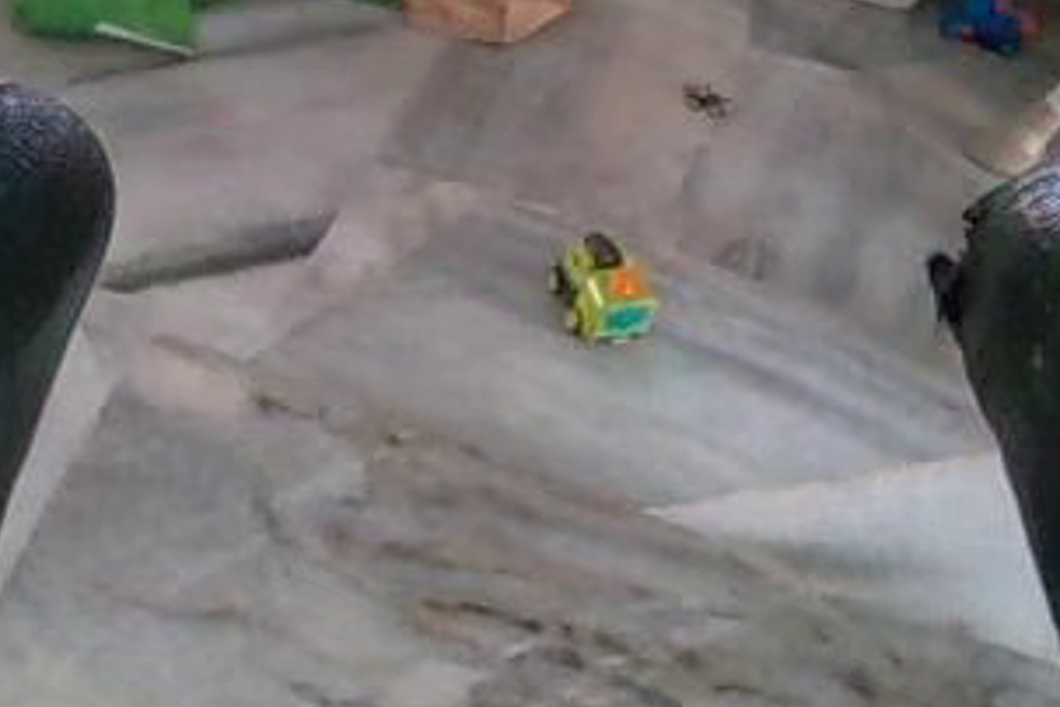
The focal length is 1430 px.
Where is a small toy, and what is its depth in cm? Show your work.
Pixel: (599, 285)
Edge pixels: (582, 240), (624, 340)
Span in the image = sqrt((624 - 582)^2 + (340 - 240)^2) = 108 px
Physical span ≈ 9.0 cm
Distance from the camera = focal length * physical span / span in the image = 1430 * 9.0 / 108 = 119.2 cm
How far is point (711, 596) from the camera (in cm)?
101.4
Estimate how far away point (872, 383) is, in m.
1.20
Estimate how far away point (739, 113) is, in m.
1.49
